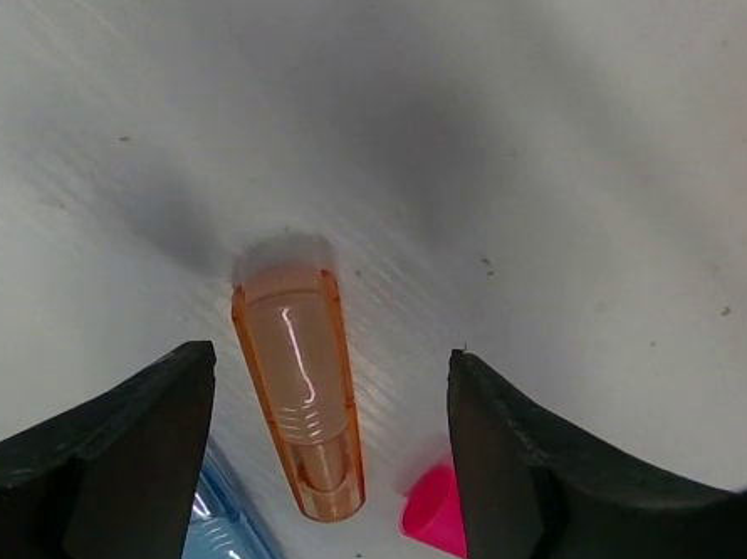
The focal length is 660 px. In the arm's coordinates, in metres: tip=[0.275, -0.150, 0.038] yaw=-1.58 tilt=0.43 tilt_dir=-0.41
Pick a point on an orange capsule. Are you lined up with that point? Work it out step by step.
Orange capsule: pixel (301, 398)
Where the gripper would land: (317, 329)
Offset right in the picture ≈ -0.005 m
Offset up in the picture ≈ -0.021 m
Picture right, in the arm's axes = (cos(yaw), sin(yaw)) = (cos(-1.58), sin(-1.58)) = (-0.009, -1.000)
Picture up, in the arm's axes = (-sin(yaw), cos(yaw)) = (1.000, -0.009)
Move = offset right * picture right + offset up * picture up = -0.005 * (-0.009, -1.000) + (-0.021) * (1.000, -0.009) = (-0.021, 0.005) m
Goal = tip + move = (0.275, -0.150) + (-0.021, 0.005) = (0.254, -0.145) m
Distance to move = sqrt((-0.021)^2 + 0.005^2) = 0.022 m
Lined up (within 0.02 m)? 0.022 >= 0.02, so no
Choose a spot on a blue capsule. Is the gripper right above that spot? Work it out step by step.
Blue capsule: pixel (235, 548)
Where the gripper would land: (317, 329)
Offset right in the picture ≈ -0.026 m
Offset up in the picture ≈ -0.077 m
Picture right, in the arm's axes = (cos(yaw), sin(yaw)) = (cos(-1.58), sin(-1.58)) = (-0.009, -1.000)
Picture up, in the arm's axes = (-sin(yaw), cos(yaw)) = (1.000, -0.009)
Move = offset right * picture right + offset up * picture up = -0.026 * (-0.009, -1.000) + (-0.077) * (1.000, -0.009) = (-0.077, 0.027) m
Goal = tip + move = (0.275, -0.150) + (-0.077, 0.027) = (0.198, -0.123) m
Distance to move = sqrt((-0.077)^2 + 0.027^2) = 0.082 m
Lined up (within 0.02 m)? 0.082 >= 0.02, so no
